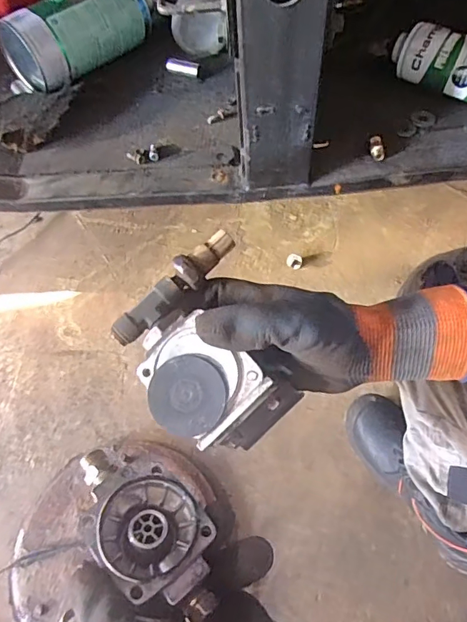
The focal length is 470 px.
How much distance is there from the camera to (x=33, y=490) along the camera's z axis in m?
0.74

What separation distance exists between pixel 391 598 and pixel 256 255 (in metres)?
0.62

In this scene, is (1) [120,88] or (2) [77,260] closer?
(1) [120,88]

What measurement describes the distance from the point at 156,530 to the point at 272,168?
367 mm

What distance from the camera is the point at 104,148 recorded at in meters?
0.56

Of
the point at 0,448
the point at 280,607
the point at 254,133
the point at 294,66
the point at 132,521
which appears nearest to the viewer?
the point at 132,521

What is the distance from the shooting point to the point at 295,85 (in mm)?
401

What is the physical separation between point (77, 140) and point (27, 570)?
0.58 m

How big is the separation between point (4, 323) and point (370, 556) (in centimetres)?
75.0

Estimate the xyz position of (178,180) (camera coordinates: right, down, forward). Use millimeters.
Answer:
(-62, -147, 530)

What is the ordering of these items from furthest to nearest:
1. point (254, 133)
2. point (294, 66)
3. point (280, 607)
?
point (280, 607) → point (254, 133) → point (294, 66)

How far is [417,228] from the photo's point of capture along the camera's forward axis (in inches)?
38.18

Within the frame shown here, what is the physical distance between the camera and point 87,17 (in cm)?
57.6

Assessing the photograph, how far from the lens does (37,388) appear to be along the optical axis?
826mm

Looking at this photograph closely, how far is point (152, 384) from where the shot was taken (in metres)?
0.29

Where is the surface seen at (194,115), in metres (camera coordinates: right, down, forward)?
(-0.049, -0.247, 0.590)

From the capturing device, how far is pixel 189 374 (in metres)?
0.29

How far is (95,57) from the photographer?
600 millimetres

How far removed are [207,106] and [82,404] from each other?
525 millimetres

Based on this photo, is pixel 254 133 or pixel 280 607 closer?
pixel 254 133

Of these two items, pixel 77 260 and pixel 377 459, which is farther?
pixel 77 260

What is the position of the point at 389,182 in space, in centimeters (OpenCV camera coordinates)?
(17.8, -14.7, 52.8)

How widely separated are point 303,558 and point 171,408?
49.8 centimetres
